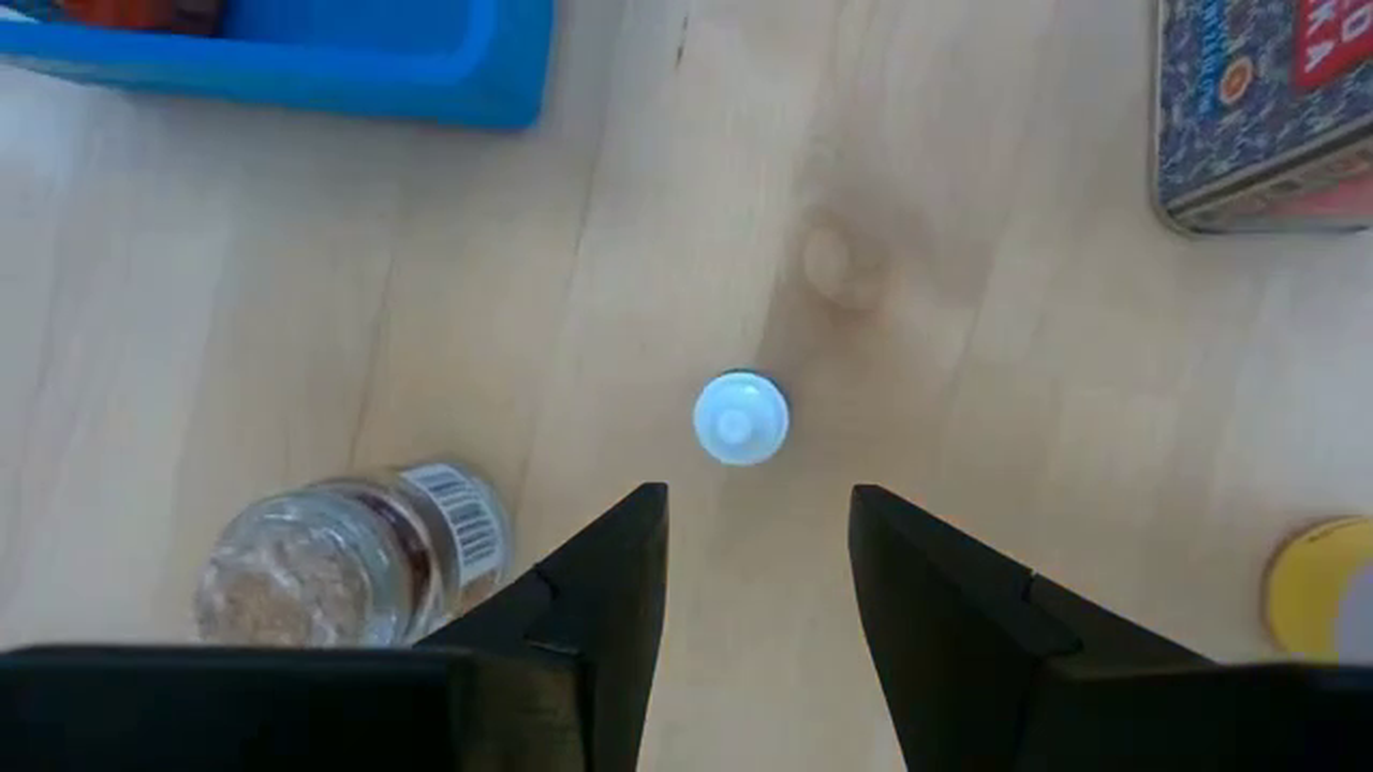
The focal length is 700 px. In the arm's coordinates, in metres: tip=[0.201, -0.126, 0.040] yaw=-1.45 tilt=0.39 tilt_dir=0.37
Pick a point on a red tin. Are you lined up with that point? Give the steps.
Red tin: pixel (1266, 108)
Spot straight below the gripper: (760, 481)
Gap right in the picture: about 0.082 m
Gap up in the picture: about 0.066 m
Picture right, in the arm's axes = (cos(yaw), sin(yaw)) = (cos(-1.45), sin(-1.45)) = (0.121, -0.993)
Picture up, in the arm's axes = (-sin(yaw), cos(yaw)) = (0.993, 0.121)
Move = gap right * picture right + gap up * picture up = 0.082 * (0.121, -0.993) + 0.066 * (0.993, 0.121) = (0.075, -0.073) m
Target = tip + move = (0.201, -0.126) + (0.075, -0.073) = (0.276, -0.199) m
Distance to move = sqrt(0.075^2 + (-0.073)^2) = 0.105 m
Lined up (within 0.02 m)? 0.105 >= 0.02, so no
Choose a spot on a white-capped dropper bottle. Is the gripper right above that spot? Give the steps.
White-capped dropper bottle: pixel (739, 419)
Spot straight below the gripper: (760, 481)
Gap right in the picture: about -0.004 m
Gap up in the picture: about 0.015 m
Picture right, in the arm's axes = (cos(yaw), sin(yaw)) = (cos(-1.45), sin(-1.45)) = (0.121, -0.993)
Picture up, in the arm's axes = (-sin(yaw), cos(yaw)) = (0.993, 0.121)
Move = gap right * picture right + gap up * picture up = -0.004 * (0.121, -0.993) + 0.015 * (0.993, 0.121) = (0.014, 0.006) m
Target = tip + move = (0.201, -0.126) + (0.014, 0.006) = (0.215, -0.120) m
Distance to move = sqrt(0.014^2 + 0.006^2) = 0.015 m
Lined up (within 0.02 m)? 0.015 < 0.02, so yes
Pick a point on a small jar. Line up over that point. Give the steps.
Small jar: pixel (352, 562)
Spot straight below the gripper: (760, 481)
Gap right in the picture: about -0.072 m
Gap up in the picture: about -0.010 m
Picture right, in the arm's axes = (cos(yaw), sin(yaw)) = (cos(-1.45), sin(-1.45)) = (0.121, -0.993)
Picture up, in the arm's axes = (-sin(yaw), cos(yaw)) = (0.993, 0.121)
Move = gap right * picture right + gap up * picture up = -0.072 * (0.121, -0.993) + (-0.010) * (0.993, 0.121) = (-0.019, 0.070) m
Target = tip + move = (0.201, -0.126) + (-0.019, 0.070) = (0.182, -0.056) m
Distance to move = sqrt((-0.019)^2 + 0.070^2) = 0.073 m
Lined up to begin with (within 0.02 m)? 0.073 >= 0.02, so no
